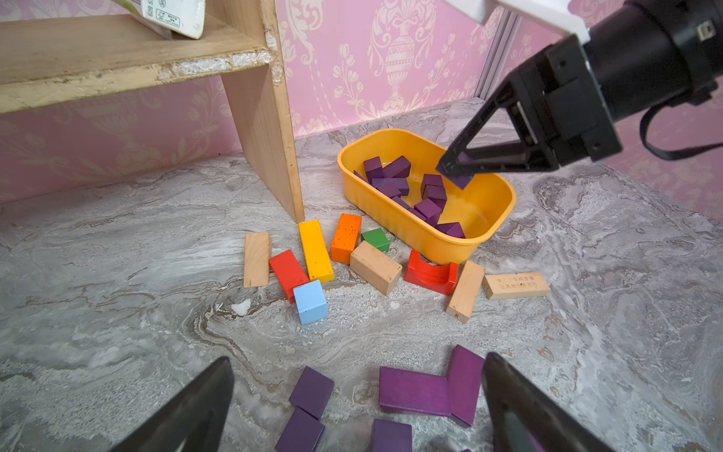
Measure the width of the light-blue cube from the image. Measure in cm. Number only.
Answer: 3.0
In this image, which is closer: the light-blue cube or the shallow yellow-orange plastic storage bin?
Answer: light-blue cube
What depth would a depth sensor at the camera report for the orange block at (x=345, y=242), in cm? Number only.
Answer: 32.4
